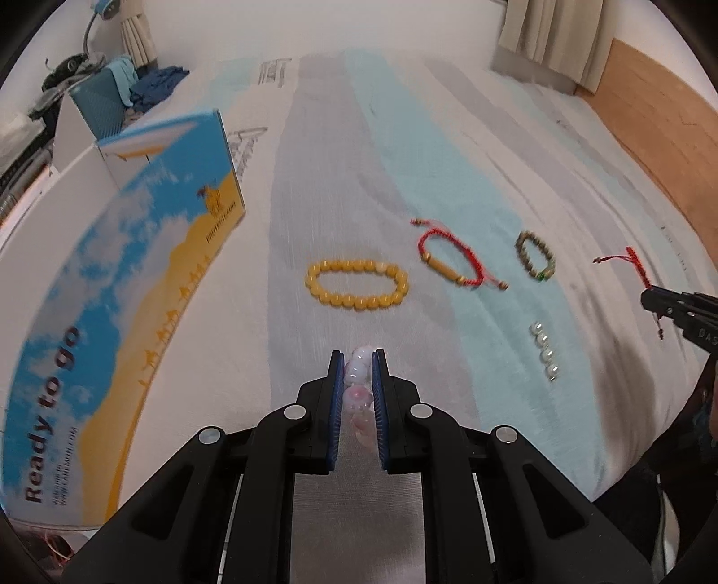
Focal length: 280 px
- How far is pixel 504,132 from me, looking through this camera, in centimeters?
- I'd estimate 48.4 cm.
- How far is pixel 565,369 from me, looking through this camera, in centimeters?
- I'd estimate 19.3 cm.
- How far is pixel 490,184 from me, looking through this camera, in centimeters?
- I'd estimate 33.3 cm.
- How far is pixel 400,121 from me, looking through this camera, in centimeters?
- I'd estimate 44.1 cm.
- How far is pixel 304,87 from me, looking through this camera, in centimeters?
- I'd estimate 56.4 cm.
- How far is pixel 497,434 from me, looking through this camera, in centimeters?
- I'd estimate 6.3 cm.
